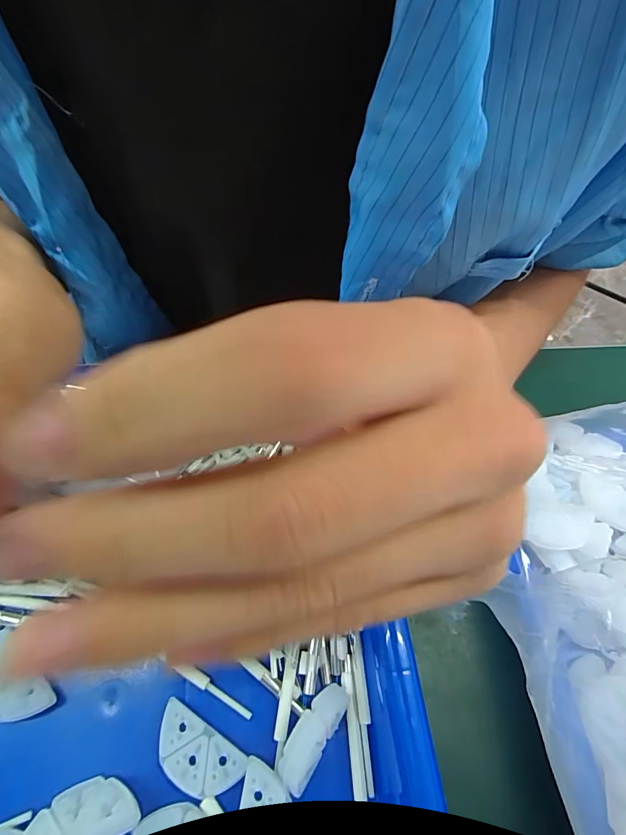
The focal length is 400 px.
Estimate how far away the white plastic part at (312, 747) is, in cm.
15.4
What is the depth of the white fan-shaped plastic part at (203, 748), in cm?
15.4
